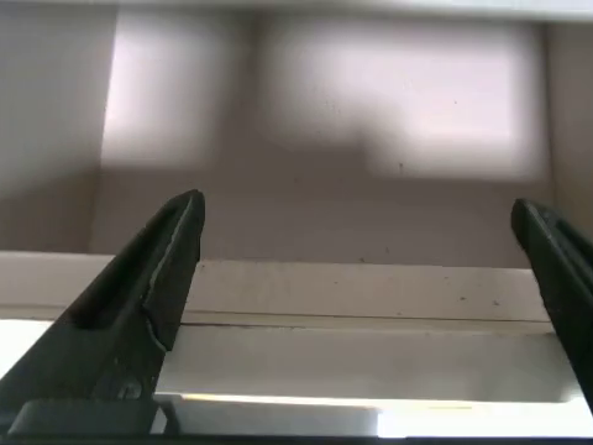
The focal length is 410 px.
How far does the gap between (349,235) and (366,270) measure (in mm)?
162

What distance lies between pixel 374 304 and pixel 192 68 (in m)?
0.272

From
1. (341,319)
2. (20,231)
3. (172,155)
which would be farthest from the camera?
(172,155)

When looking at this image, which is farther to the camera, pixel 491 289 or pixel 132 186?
pixel 132 186

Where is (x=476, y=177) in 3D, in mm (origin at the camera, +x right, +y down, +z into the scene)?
(132, -33, 288)

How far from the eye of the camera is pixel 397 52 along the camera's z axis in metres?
0.313

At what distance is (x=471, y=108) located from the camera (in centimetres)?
30.5

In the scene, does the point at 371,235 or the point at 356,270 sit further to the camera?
the point at 371,235

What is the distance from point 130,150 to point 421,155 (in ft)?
0.699

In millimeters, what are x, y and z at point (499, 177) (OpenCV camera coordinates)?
(149, -33, 285)

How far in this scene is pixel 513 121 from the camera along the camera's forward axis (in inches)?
11.85

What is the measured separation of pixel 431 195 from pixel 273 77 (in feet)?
0.497

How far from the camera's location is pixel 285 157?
12.10 inches

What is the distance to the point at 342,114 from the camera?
310mm

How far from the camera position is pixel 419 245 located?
10.75 inches

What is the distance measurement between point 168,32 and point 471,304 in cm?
30.9

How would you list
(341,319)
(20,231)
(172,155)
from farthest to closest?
1. (172,155)
2. (20,231)
3. (341,319)

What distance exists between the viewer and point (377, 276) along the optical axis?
0.116 metres

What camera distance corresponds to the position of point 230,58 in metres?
0.319

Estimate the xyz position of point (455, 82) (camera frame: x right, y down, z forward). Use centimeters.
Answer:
(12.4, -11.0, 30.8)

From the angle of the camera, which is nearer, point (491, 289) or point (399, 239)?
point (491, 289)

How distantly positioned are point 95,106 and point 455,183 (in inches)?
10.25

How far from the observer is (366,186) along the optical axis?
0.972 feet
